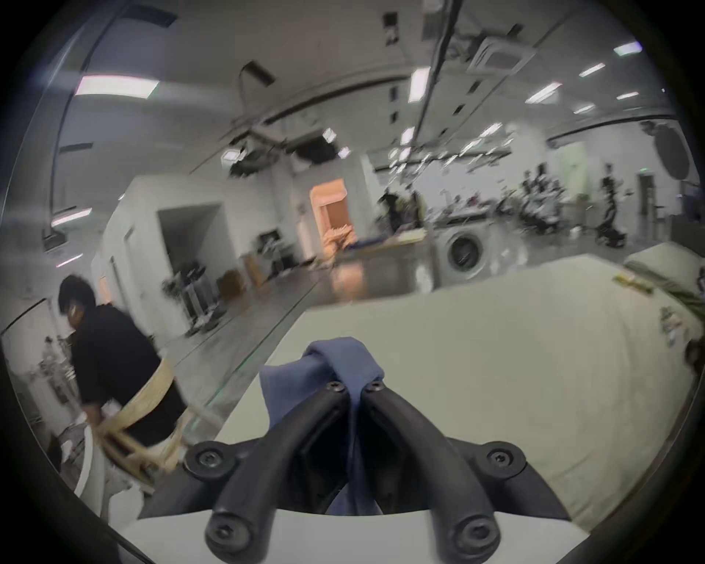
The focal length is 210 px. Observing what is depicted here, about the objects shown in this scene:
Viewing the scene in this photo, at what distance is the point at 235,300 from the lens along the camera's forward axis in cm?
421.2

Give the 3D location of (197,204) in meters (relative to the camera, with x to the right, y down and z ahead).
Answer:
(-3.516, -1.771, 3.645)

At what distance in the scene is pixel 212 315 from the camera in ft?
11.289

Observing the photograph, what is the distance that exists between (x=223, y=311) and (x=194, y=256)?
8.722 ft

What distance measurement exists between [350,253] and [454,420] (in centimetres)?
159.3

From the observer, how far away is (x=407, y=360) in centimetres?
61.3

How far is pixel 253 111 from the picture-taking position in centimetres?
444.3

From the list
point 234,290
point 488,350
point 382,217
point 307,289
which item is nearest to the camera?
point 488,350

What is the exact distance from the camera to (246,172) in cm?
525.5

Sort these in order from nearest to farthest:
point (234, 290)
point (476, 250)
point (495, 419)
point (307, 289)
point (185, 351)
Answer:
point (495, 419), point (476, 250), point (185, 351), point (307, 289), point (234, 290)

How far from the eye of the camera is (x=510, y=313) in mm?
658

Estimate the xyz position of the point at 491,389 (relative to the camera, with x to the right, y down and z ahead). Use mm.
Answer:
(354, 273, 411)

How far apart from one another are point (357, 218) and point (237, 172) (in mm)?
4110

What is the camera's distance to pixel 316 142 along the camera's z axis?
4745mm

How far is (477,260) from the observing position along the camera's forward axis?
6.165ft

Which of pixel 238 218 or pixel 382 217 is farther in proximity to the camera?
pixel 382 217

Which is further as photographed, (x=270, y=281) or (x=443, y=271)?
(x=270, y=281)

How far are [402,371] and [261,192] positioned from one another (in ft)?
22.404

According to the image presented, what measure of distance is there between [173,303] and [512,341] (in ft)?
14.419

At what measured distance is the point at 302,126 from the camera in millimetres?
6409

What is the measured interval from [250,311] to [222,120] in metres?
5.998

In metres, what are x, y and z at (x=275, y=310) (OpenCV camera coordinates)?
(-1.207, 0.436, 3.086)

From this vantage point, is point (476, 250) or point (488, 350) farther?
point (476, 250)
